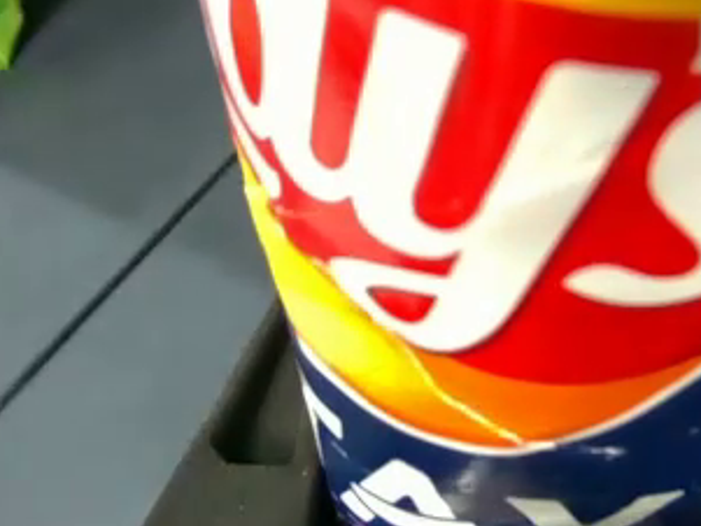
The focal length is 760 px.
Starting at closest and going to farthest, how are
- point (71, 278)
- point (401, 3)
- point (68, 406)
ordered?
point (401, 3)
point (68, 406)
point (71, 278)

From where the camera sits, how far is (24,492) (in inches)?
8.98

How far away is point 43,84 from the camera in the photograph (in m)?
0.342

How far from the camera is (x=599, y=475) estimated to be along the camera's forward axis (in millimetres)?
61

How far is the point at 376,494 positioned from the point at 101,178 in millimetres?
260

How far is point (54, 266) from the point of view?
0.920 feet

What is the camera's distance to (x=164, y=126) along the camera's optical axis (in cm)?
32.4

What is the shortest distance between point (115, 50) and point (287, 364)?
29.5cm

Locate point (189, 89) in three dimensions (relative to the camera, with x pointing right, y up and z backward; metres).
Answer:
(-0.068, 0.074, -0.338)

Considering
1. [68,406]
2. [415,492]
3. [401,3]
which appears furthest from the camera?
[68,406]

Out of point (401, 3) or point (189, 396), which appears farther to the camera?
point (189, 396)

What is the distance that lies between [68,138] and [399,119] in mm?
305

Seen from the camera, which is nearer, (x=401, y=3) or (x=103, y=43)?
(x=401, y=3)

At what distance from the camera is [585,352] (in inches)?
1.95

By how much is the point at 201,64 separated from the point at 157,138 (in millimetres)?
49

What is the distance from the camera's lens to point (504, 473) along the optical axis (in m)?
0.062

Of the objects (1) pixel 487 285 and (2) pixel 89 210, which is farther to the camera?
(2) pixel 89 210

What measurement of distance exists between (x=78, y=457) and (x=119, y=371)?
0.030 metres

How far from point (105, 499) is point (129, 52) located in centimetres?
20.8

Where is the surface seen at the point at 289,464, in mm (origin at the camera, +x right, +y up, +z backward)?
(-6, -22, -85)

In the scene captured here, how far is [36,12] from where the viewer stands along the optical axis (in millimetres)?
373

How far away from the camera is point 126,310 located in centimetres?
26.6

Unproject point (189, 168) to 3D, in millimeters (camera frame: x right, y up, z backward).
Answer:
(-62, 37, -308)
